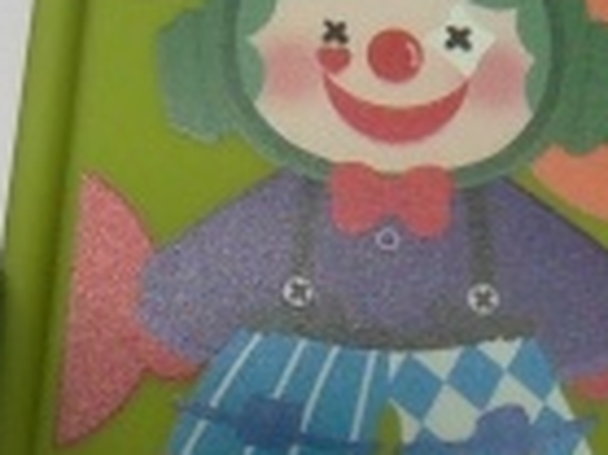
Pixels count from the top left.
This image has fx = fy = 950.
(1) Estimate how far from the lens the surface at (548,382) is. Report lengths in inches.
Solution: Approximately 3.3 inches.
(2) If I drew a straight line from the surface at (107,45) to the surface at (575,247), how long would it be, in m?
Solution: Approximately 0.048 meters.
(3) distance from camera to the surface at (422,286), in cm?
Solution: Approximately 8.5 centimeters.
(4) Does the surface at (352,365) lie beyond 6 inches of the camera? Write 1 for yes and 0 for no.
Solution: 0
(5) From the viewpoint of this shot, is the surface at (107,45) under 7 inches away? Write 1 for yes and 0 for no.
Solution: 1
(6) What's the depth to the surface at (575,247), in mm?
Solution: Approximately 86 millimeters.
